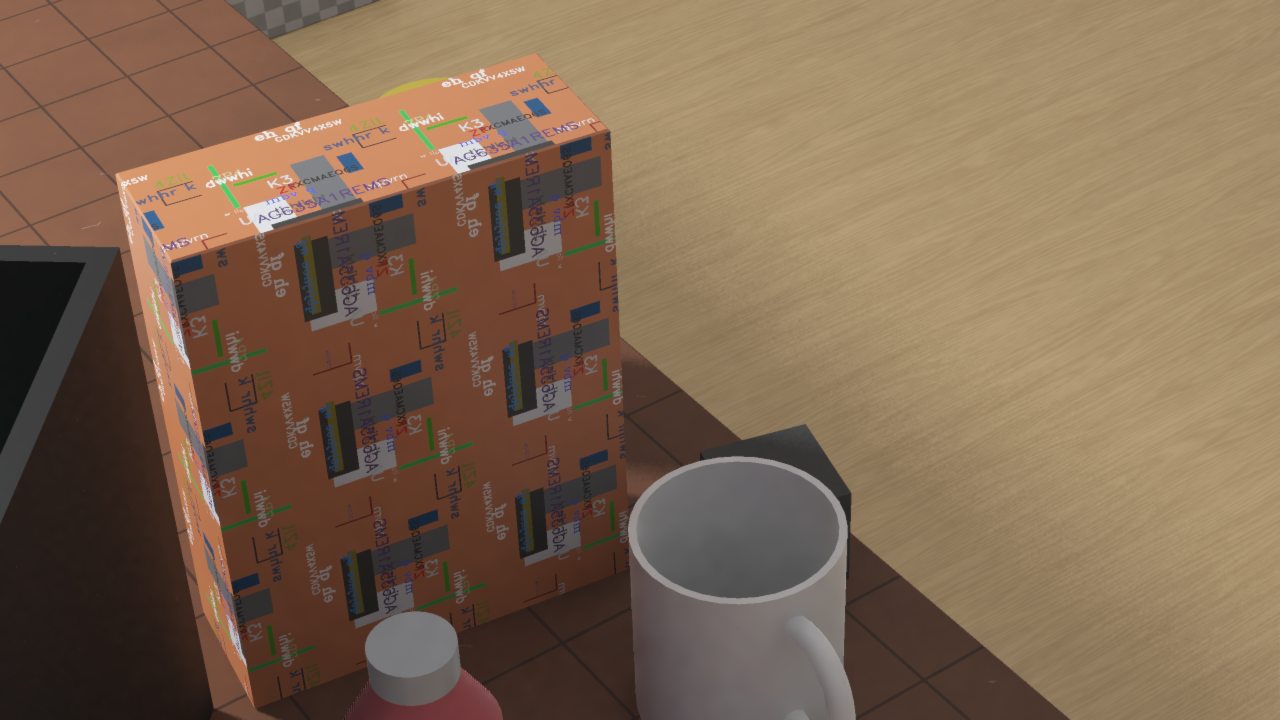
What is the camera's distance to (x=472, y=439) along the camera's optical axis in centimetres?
89.8

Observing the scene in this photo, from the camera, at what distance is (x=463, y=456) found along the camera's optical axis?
2.956ft

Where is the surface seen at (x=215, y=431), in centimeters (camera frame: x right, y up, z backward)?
(-15.0, -2.5, -83.9)

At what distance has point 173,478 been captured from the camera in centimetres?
103.4

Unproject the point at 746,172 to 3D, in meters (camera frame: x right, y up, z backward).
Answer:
(0.116, 0.204, -2.581)

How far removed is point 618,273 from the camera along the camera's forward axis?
8.012 feet

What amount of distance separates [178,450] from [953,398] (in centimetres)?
144.8

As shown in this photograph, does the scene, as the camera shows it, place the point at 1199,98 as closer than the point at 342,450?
No

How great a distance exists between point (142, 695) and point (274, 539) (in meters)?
0.082

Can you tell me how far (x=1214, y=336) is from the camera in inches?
91.65

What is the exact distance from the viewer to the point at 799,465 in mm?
956

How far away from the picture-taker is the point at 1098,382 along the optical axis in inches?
89.66

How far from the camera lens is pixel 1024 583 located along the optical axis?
2.063 m

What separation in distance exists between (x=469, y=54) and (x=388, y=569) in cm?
193.5

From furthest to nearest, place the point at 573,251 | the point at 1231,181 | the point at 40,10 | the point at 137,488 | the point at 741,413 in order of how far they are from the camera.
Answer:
the point at 1231,181 > the point at 741,413 > the point at 40,10 > the point at 573,251 > the point at 137,488

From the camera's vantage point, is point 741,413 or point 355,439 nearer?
point 355,439

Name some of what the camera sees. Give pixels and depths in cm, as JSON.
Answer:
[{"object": "box", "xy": [388, 365], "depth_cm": 85.9}]

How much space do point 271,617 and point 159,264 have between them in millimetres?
160
